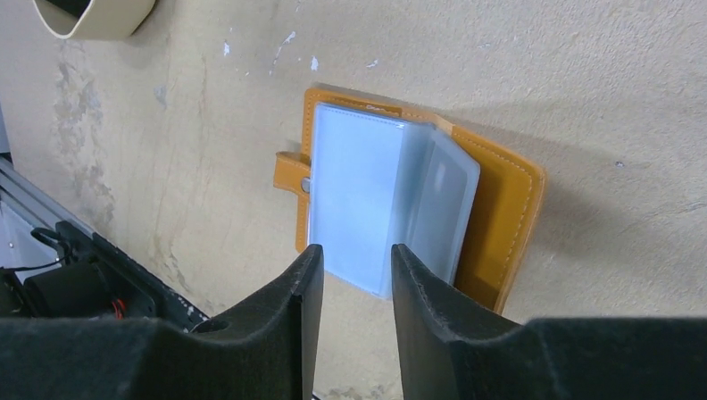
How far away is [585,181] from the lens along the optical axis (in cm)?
15.4

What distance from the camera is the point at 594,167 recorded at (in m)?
0.151

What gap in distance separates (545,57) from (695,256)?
0.093 metres

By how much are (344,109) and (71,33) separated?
205mm

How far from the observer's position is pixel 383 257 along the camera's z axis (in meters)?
0.198

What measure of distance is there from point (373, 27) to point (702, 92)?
0.434ft

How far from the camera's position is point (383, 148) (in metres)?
0.182

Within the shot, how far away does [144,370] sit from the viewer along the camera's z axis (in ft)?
0.106

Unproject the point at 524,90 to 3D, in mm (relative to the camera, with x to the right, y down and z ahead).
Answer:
(70, -45, 158)

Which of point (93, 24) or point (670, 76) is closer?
point (670, 76)

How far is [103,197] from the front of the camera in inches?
15.63

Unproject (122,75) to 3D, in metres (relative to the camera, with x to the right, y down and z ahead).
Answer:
(-0.188, -0.101, 0.319)

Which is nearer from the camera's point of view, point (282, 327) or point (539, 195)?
point (282, 327)

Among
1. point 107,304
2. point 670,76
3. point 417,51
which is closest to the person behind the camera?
point 670,76

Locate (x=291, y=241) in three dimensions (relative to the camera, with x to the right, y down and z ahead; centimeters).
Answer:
(-4.1, 2.8, 25.8)

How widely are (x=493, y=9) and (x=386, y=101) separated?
0.202 feet

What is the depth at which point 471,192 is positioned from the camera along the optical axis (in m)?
0.167

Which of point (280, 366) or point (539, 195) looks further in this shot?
point (539, 195)

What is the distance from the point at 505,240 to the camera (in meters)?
0.175

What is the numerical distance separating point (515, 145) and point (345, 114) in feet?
0.262

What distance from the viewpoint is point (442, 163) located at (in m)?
0.175

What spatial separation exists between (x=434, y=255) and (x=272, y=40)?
15.1 cm

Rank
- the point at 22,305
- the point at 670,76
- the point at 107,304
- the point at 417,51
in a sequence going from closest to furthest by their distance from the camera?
the point at 670,76
the point at 417,51
the point at 22,305
the point at 107,304
